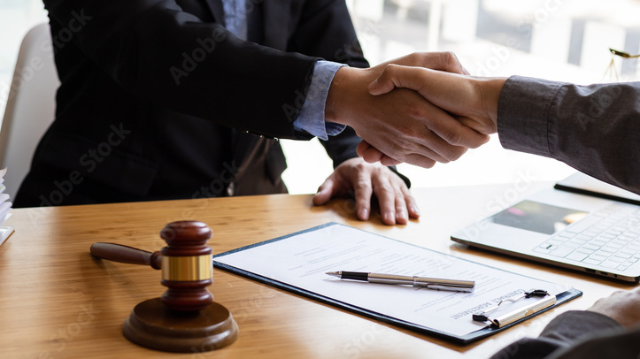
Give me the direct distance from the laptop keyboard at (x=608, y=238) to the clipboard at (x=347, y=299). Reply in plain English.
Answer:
The vector from the laptop keyboard at (x=608, y=238) to the clipboard at (x=347, y=299) has a length of 33.8 centimeters.
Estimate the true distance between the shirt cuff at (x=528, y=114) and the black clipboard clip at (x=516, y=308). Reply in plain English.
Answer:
The distance from the shirt cuff at (x=528, y=114) to the black clipboard clip at (x=516, y=308) is 21.3 centimeters.
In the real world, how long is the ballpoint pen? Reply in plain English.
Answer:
The longest visible dimension of the ballpoint pen is 13.2 centimeters.
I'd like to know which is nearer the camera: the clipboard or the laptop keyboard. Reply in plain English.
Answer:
Of the clipboard and the laptop keyboard, the one in front from the camera's view is the clipboard.
